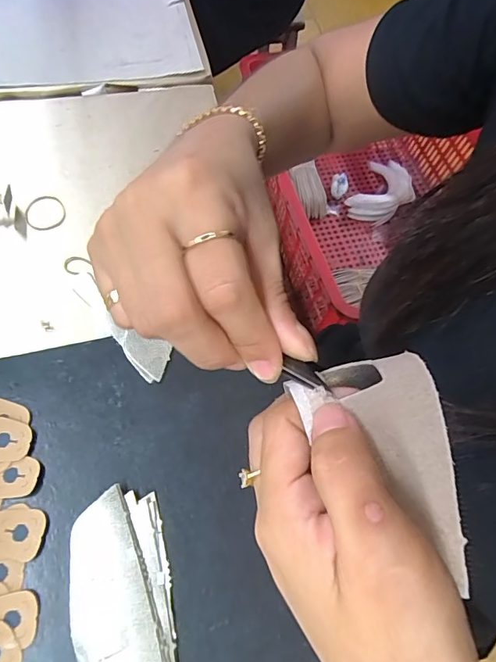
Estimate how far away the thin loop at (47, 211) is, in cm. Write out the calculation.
Edge pixels: (22, 213), (66, 213)
Physical size ~ 4.9 cm
Apparent size = 66 - 22 = 44 px
Focal length ~ 440 px
Depth = focal length * physical size / apparent size = 440 * 4.9 / 44 = 49.0 cm
